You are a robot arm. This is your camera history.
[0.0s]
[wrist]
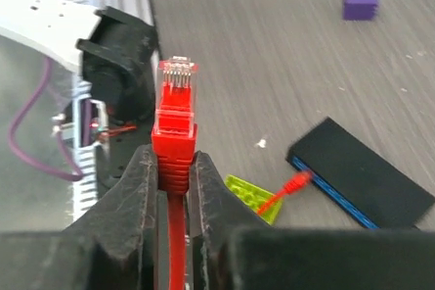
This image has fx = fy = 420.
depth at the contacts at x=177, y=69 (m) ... 0.12
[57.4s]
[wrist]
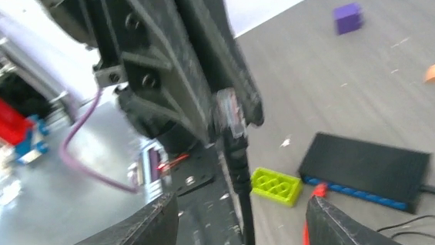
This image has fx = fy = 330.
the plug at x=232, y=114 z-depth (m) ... 0.13
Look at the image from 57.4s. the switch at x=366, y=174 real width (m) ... 0.07
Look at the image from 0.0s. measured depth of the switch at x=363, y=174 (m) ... 0.44
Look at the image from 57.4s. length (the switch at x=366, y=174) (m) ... 0.14
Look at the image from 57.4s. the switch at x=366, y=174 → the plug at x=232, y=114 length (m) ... 0.29
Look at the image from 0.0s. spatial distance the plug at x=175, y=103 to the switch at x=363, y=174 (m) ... 0.37
